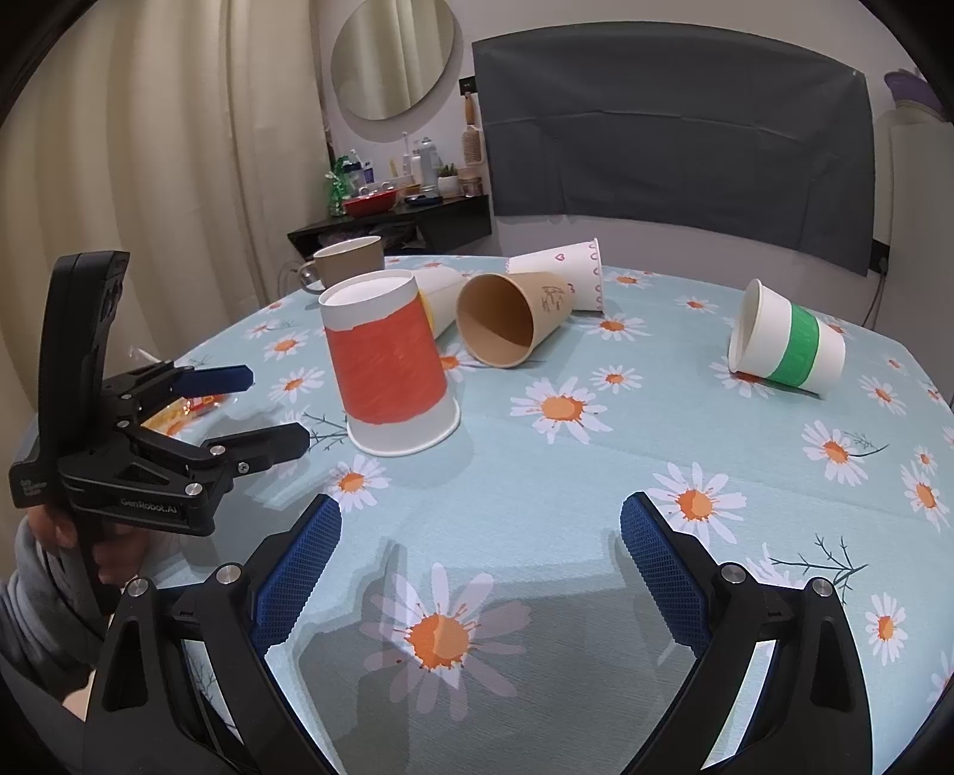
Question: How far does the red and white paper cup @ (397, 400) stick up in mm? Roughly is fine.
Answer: 91 mm

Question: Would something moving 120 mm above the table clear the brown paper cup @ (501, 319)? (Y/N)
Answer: Y

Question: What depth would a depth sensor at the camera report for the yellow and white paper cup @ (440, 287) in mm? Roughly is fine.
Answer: 291 mm

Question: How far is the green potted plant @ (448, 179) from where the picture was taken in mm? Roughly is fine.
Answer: 1006 mm

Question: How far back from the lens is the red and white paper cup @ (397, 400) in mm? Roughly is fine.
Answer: 193 mm

